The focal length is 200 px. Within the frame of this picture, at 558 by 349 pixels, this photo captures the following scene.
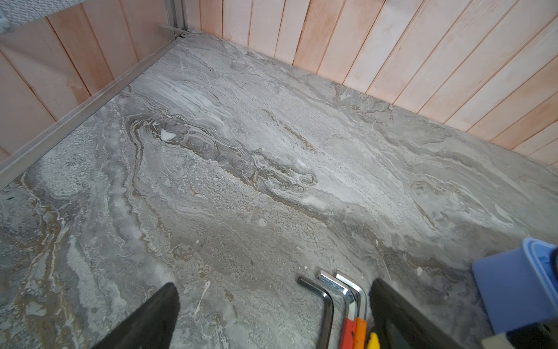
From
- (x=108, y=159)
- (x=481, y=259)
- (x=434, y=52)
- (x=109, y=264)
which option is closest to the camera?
(x=109, y=264)

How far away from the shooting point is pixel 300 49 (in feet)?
1.554

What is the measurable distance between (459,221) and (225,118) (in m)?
0.420

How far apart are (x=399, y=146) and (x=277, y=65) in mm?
313

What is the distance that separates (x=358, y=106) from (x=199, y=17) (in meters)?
0.429

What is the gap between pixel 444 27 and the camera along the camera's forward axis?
391mm

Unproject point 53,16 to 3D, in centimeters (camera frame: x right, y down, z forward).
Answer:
(-30.0, -20.8, 26.6)

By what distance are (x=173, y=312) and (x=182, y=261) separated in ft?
0.421

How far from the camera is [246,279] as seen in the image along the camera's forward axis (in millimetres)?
210

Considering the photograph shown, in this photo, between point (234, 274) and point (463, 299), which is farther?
point (463, 299)

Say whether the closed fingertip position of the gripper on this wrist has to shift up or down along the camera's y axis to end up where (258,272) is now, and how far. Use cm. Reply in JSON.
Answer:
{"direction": "down", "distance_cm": 4.5}

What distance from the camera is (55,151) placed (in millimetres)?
237

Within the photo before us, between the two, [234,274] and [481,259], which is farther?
[481,259]

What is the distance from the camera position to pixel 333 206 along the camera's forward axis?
28.4 cm

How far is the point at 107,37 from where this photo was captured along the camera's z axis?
0.344 meters

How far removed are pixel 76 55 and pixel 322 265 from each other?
466 mm

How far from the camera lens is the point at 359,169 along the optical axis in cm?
33.6

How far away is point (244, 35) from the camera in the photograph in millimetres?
481

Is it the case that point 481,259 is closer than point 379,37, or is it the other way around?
point 481,259

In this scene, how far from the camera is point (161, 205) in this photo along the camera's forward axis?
0.758 ft

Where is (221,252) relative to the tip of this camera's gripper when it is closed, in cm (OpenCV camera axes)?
(-5.8, 2.5, 12.4)

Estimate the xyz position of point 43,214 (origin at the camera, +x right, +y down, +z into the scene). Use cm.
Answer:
(-23.6, 3.3, 20.0)

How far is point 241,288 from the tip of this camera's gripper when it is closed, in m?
0.128

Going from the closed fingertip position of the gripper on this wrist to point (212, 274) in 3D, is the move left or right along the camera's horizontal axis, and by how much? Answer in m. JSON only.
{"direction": "left", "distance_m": 0.063}

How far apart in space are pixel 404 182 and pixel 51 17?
1.886 feet

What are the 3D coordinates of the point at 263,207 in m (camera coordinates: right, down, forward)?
(-0.014, 0.034, 0.258)

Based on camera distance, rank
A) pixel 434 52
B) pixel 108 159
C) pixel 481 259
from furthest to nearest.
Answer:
pixel 434 52
pixel 481 259
pixel 108 159
